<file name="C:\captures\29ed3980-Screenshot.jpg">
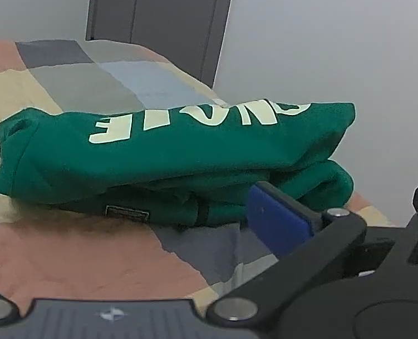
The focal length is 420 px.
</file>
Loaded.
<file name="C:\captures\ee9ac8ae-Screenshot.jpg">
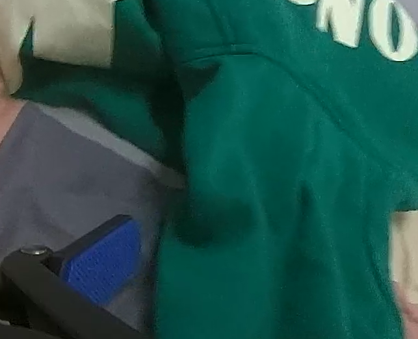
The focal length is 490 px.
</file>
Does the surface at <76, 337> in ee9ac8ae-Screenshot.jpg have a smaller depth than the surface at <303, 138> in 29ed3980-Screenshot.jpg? yes
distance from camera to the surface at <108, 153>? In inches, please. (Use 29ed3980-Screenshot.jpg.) 19.6 in
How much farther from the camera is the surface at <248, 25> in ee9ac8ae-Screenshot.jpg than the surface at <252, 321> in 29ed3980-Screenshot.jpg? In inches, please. 10.1 in
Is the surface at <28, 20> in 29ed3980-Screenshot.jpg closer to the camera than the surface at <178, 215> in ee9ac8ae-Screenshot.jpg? no
